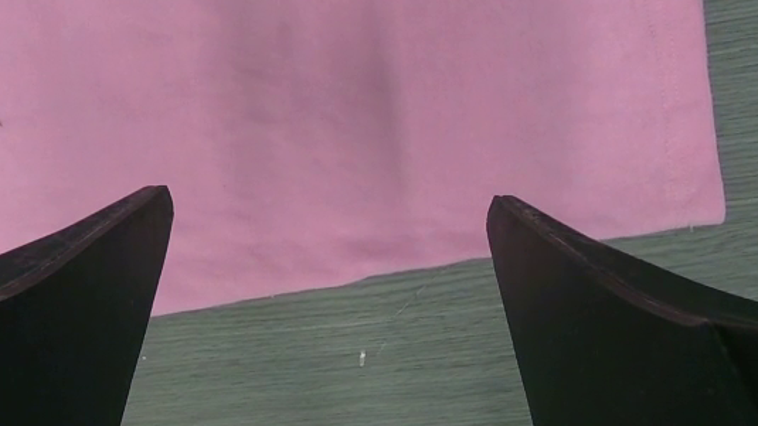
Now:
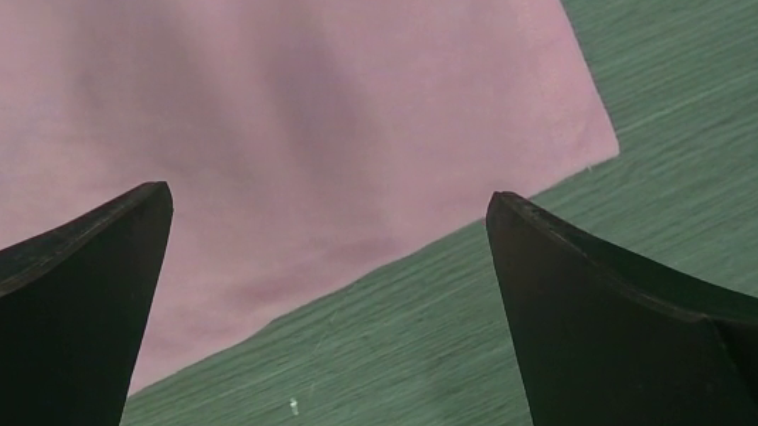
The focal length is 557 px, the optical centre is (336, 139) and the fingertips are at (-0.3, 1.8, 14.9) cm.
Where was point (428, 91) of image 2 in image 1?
[565, 118]
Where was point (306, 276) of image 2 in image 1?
[411, 247]
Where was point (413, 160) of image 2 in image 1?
[532, 174]
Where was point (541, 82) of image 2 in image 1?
[669, 139]
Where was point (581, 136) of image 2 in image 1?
[691, 197]
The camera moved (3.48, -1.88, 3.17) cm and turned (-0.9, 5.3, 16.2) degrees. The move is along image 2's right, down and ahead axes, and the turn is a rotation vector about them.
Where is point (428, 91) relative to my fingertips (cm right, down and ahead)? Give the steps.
In image 1: (565, 118)
Lens distortion: small
Corrected for the turn = (565, 118) rotated by (0.9, -5.3, -16.2) degrees = (492, 56)
Parallax in x = 492 - 428 = 64 px
Pixels from centre = 492 - 336 = 156 px
Depth = (focal length · move right - pixels from centre · move ahead) / parallax = (557 · 3.48 - 156 · 3.17) / 64 = (1938.36 - 494.52) / 64 = 1443.84 / 64 = 22.6 cm
Right of the camera = (x - centre x) · depth / focal length = (428 - 336) · 22.6 / 557 = 3.7 cm
Down from the camera = (y - centre y) · depth / focal length = (91 - 139) · 22.6 / 557 = -1.9 cm
Offset = (right, down, depth) - fingertips = (3.7, -1.9, 22.6) - (-0.3, 1.8, 14.9) = (4.0, -3.7, 7.7) cm
Is that point where the fingertips would close? no
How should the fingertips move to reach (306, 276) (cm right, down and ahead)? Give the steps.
In image 1: (411, 247)
Lens distortion: small
Corrected for the turn = (411, 247) rotated by (0.9, -5.3, -16.2) degrees = (385, 219)
Parallax in x = 385 - 306 = 79 px
Pixels from centre = 385 - 336 = 49 px
Depth = (focal length · move right - pixels from centre · move ahead) / parallax = (557 · 3.48 - 49 · 3.17) / 79 = (1938.36 - 155.33) / 79 = 1783.03 / 79 = 22.6 cm
Right of the camera = (x - centre x) · depth / focal length = (306 - 336) · 22.6 / 557 = -1.2 cm
Down from the camera = (y - centre y) · depth / focal length = (276 - 139) · 22.6 / 557 = 5.6 cm
Offset = (right, down, depth) - fingertips = (-1.2, 5.6, 22.6) - (-0.3, 1.8, 14.9) = (-0.9, 3.8, 7.7) cm
Is that point where the fingertips would close? no
